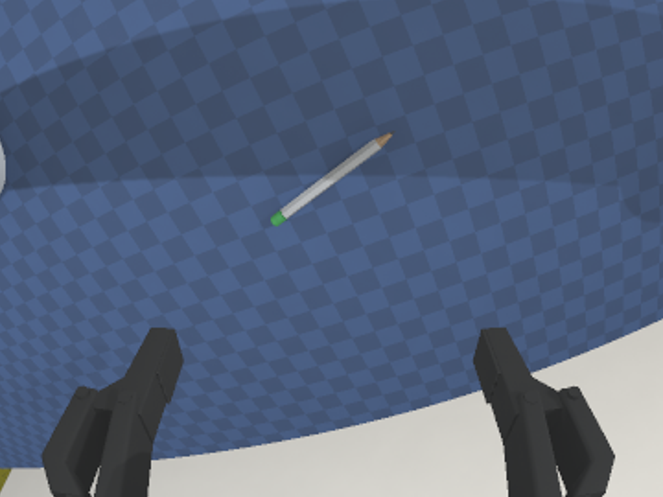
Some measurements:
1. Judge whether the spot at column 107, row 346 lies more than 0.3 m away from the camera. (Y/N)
Y
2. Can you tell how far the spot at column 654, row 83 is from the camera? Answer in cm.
25.4 cm
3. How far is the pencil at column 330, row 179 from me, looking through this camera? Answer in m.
0.294 m
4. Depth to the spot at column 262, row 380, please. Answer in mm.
406 mm
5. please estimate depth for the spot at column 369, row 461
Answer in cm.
67.7 cm
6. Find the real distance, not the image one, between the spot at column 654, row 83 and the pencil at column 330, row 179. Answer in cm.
24.7 cm
